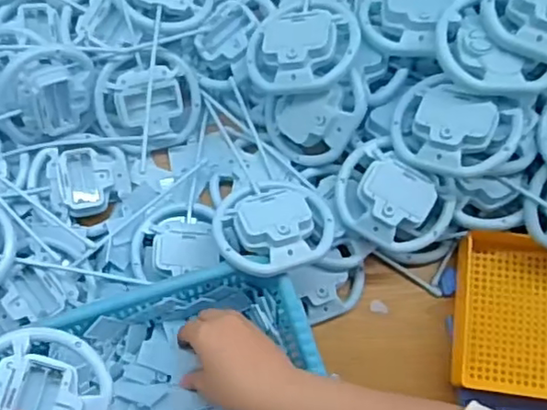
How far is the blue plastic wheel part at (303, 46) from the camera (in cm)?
58.1
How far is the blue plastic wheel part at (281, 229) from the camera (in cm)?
55.0
